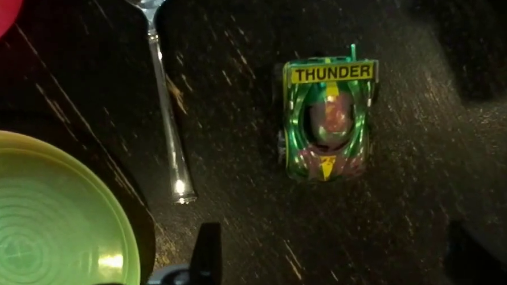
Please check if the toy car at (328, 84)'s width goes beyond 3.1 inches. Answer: No
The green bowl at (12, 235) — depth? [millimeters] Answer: 303 millimeters
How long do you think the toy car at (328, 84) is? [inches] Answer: 3.0 inches
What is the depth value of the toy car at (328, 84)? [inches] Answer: 9.3 inches
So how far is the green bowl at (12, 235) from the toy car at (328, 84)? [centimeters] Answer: 24.6 centimeters
